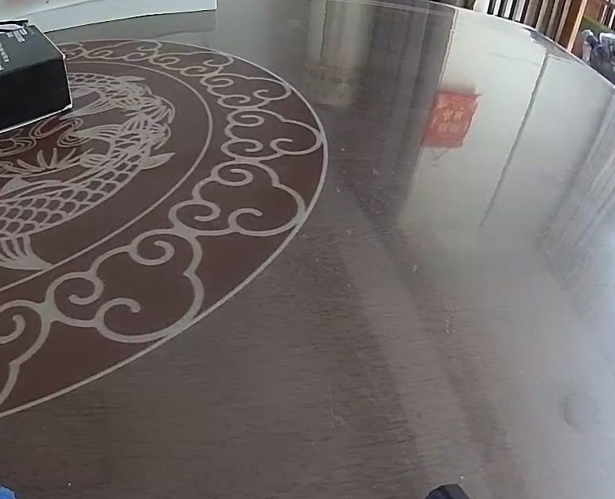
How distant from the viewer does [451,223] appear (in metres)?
0.200

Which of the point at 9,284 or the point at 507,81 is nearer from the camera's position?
the point at 9,284

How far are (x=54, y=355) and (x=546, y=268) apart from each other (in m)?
0.193

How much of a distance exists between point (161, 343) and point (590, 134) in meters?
0.365

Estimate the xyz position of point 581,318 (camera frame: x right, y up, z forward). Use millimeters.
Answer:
(114, -22, 173)

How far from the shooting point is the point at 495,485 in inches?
4.58

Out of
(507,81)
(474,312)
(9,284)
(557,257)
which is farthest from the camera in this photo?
(507,81)

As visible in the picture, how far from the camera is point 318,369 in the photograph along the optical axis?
0.136m

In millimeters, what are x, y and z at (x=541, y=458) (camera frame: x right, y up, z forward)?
(75, -58, 125)

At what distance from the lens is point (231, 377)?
0.129 metres

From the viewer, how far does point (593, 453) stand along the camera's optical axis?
0.129m

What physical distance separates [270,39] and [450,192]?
0.208 m

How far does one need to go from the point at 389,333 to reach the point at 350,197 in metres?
0.070

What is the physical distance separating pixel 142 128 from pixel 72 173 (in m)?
0.048

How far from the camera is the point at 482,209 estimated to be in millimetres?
213

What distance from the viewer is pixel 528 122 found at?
0.311m

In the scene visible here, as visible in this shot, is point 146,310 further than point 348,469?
Yes

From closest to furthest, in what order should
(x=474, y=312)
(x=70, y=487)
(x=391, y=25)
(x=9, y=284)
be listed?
(x=70, y=487), (x=9, y=284), (x=474, y=312), (x=391, y=25)

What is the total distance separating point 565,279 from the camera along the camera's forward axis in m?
0.189

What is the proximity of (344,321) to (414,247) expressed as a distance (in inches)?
1.97

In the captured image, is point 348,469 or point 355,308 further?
point 355,308

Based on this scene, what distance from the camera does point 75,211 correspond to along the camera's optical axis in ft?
0.566

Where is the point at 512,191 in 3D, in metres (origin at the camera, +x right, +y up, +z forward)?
(0.106, 0.034, 0.232)
